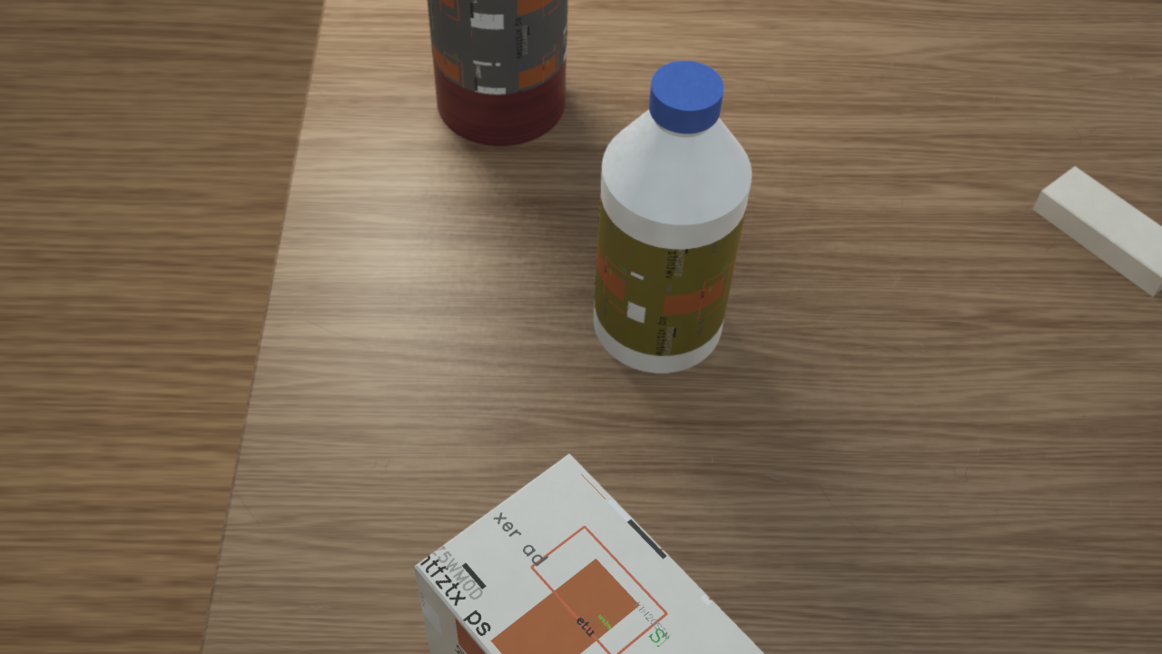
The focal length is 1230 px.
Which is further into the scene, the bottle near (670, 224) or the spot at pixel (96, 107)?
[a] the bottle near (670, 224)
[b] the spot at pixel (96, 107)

b

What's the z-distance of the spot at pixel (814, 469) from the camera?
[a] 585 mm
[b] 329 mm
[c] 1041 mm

a

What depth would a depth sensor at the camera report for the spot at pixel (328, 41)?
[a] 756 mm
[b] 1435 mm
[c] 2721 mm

a

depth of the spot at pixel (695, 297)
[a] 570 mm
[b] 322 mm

a

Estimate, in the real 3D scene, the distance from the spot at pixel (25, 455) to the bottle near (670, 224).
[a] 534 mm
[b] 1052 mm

b

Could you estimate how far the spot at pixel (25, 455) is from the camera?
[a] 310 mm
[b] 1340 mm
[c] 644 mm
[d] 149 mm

b

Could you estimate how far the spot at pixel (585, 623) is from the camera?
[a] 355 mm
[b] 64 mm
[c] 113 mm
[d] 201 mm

a

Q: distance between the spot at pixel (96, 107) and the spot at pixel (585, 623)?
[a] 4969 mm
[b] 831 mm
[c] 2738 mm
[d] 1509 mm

d

